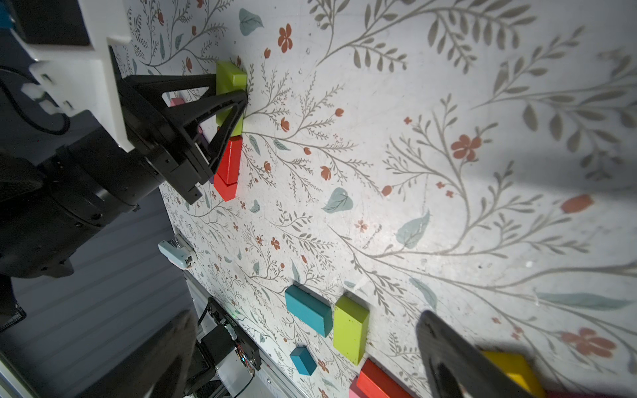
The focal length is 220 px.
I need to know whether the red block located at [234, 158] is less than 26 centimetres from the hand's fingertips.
yes
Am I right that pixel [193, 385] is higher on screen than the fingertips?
no
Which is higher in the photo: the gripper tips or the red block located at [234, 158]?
the red block located at [234, 158]
